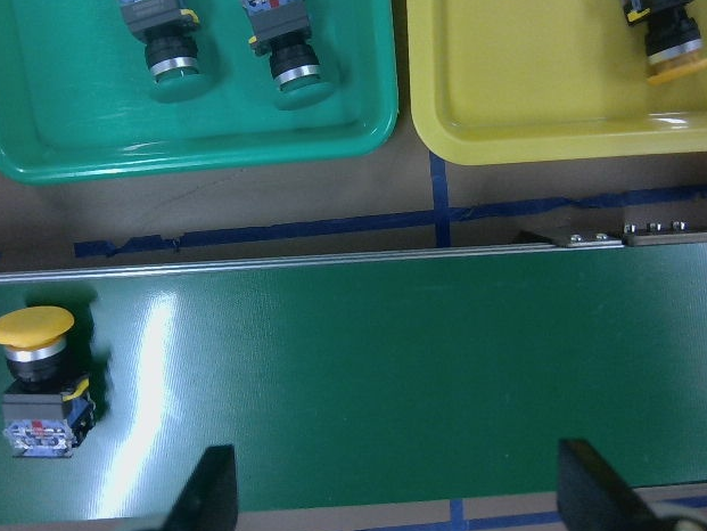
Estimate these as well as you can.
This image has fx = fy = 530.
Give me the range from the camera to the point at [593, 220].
36.0 cm
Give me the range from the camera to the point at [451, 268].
29.4 cm
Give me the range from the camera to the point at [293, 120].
34.1 cm
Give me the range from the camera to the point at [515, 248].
29.7 cm
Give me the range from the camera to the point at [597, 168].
35.3 cm
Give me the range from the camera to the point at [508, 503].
40.6 cm
